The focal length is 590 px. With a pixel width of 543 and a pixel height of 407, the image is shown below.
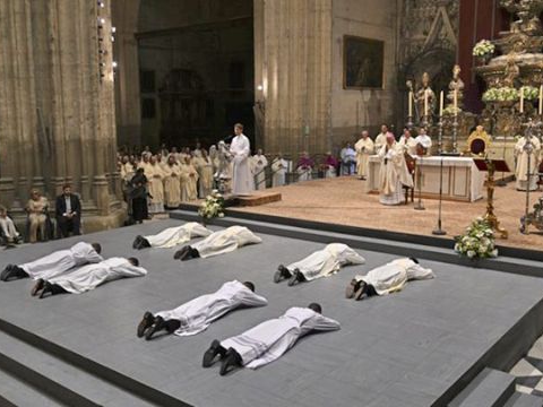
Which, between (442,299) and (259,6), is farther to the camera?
(259,6)

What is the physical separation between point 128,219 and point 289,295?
7.40 m

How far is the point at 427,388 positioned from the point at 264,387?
1.35 meters

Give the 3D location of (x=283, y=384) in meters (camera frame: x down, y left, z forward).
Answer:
(1.54, -0.10, 4.98)

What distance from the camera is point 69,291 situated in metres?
7.60

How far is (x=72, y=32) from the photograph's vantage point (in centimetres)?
1244

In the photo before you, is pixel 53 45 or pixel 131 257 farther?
pixel 53 45

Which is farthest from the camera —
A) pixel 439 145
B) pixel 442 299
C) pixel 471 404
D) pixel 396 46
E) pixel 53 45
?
pixel 396 46

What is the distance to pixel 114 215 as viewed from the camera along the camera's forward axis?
522 inches

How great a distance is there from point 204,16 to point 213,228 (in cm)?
1719

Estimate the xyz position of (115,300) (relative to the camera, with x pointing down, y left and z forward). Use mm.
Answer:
(1199, 1928, 7296)

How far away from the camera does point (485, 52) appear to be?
18.0 metres

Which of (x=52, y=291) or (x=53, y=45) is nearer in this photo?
(x=52, y=291)

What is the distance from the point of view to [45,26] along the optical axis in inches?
483

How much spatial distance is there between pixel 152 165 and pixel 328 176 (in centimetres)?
599

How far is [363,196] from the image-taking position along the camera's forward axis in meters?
13.7

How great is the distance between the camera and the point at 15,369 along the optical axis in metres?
5.92

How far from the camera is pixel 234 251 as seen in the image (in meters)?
9.70

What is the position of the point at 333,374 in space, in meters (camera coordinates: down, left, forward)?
(1.51, -0.54, 5.15)

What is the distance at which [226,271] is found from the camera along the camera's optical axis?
8438mm

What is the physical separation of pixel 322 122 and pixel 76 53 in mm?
8970

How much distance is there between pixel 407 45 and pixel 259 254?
15.7m

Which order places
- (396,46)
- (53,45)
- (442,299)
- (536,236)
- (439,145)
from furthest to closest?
(396,46)
(439,145)
(53,45)
(536,236)
(442,299)
